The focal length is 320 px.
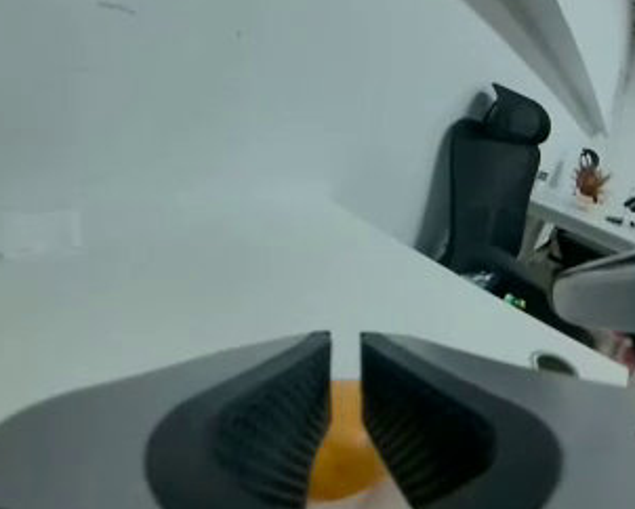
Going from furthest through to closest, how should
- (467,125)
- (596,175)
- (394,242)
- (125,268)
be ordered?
(596,175) → (467,125) → (394,242) → (125,268)

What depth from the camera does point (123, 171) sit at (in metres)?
0.405

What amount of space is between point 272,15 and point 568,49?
1368mm

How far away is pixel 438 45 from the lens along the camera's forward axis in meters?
0.617

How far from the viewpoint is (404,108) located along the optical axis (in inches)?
25.94

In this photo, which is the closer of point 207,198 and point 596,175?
point 207,198

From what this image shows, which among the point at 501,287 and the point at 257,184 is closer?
the point at 257,184

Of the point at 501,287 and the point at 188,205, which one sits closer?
the point at 188,205

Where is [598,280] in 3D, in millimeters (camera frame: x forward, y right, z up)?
(115, 125, -19)

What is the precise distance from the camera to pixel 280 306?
349 millimetres

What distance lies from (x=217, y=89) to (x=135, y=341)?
349 millimetres

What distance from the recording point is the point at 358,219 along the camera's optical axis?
1.965 ft

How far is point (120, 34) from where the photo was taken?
30.6 centimetres

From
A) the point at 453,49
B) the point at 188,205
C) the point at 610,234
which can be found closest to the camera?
the point at 188,205

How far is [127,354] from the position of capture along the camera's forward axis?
250mm

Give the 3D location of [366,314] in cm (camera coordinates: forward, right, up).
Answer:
(36.6, 5.5, -6.9)

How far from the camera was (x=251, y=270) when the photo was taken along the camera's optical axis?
39.4cm

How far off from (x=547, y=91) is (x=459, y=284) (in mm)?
1460

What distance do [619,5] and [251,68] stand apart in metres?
2.919

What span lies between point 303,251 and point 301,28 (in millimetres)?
358

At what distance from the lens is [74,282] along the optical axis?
0.296m

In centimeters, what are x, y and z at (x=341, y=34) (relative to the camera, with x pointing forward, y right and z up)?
(47.1, 3.5, 38.6)

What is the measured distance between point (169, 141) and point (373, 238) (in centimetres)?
35.8
